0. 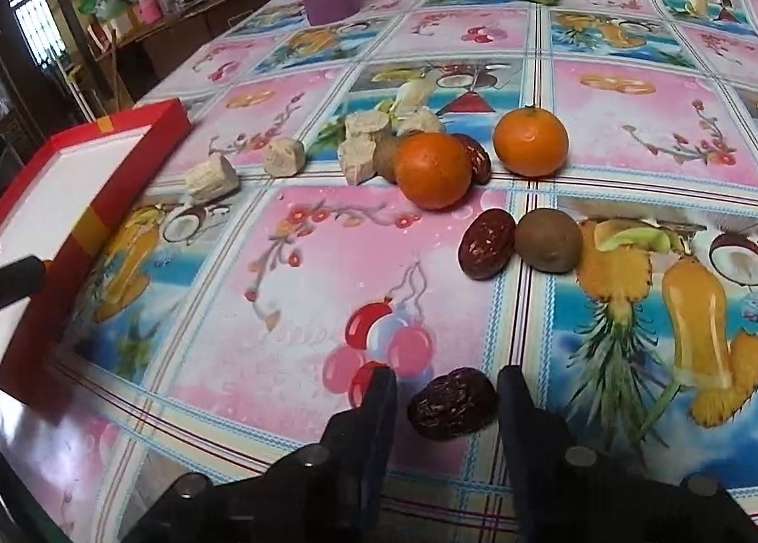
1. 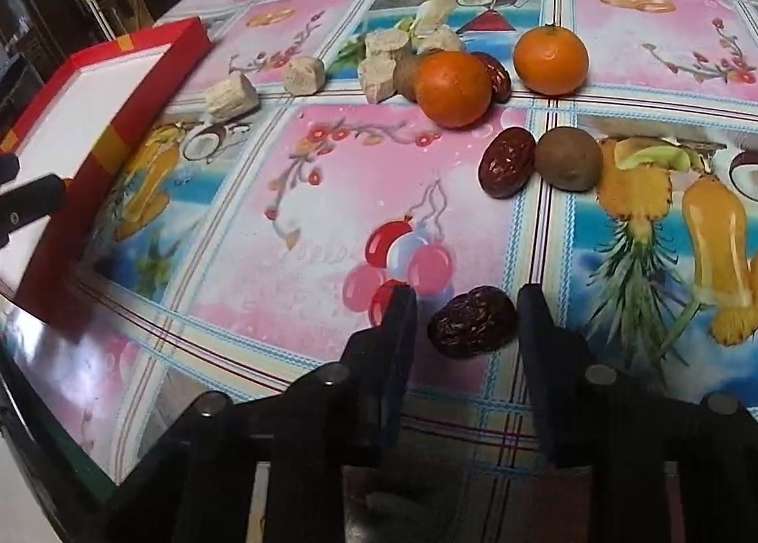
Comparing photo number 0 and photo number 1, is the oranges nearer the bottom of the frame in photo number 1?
no

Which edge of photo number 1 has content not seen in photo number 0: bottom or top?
bottom

